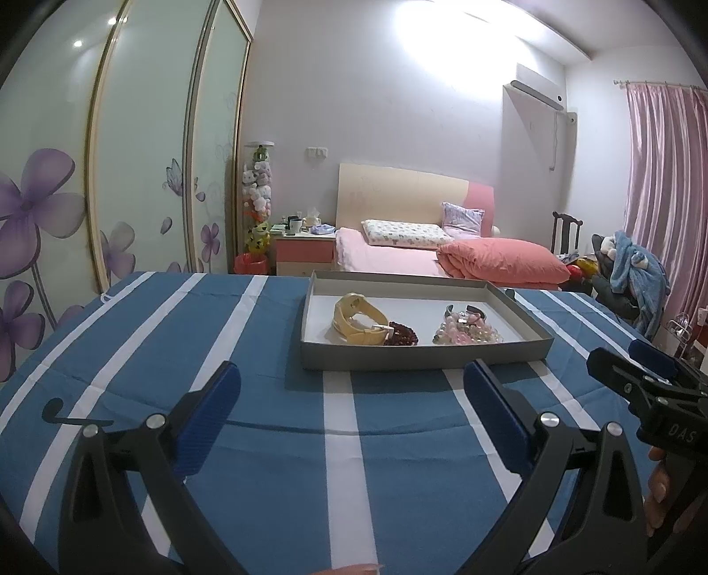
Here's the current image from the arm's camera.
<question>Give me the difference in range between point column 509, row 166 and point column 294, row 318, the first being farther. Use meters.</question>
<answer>By about 1.86 m.</answer>
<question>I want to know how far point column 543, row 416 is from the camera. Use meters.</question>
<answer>It's 0.06 m away.</answer>
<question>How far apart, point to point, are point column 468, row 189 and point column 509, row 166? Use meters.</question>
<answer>That's roughly 0.62 m.</answer>
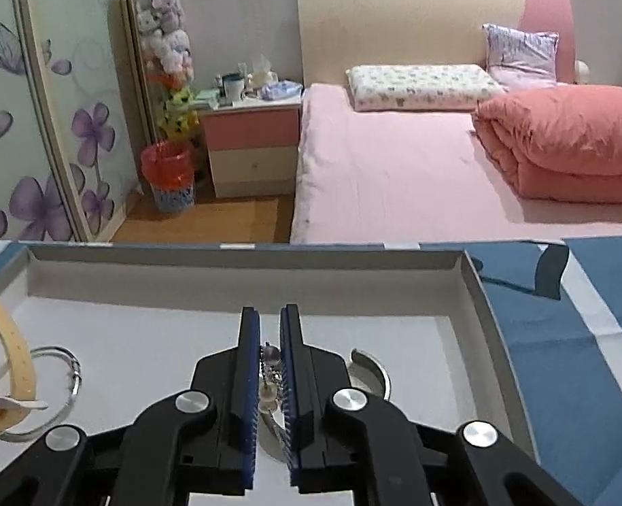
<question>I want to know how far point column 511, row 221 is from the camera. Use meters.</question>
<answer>It's 0.92 m away.</answer>
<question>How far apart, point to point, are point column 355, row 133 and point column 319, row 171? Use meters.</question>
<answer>That's roughly 0.31 m.</answer>
